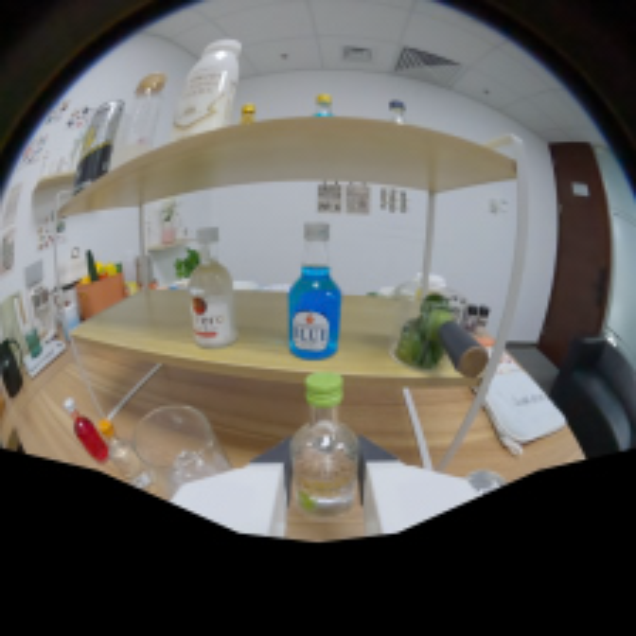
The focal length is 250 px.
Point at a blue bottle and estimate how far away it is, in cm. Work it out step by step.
Position in the image: (313, 299)
Edges: (315, 222), (315, 359)
Size in pixels = 359 - 222 = 137 px
Actual size ≈ 9.9 cm
Distance = focal length * actual size / size in pixels = 250 * 9.9 / 137 = 18.1 cm
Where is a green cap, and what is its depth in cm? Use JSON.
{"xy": [322, 390], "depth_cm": 10.3}
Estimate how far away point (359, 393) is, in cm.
39.2
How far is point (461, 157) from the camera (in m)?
0.123
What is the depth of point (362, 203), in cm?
175.7
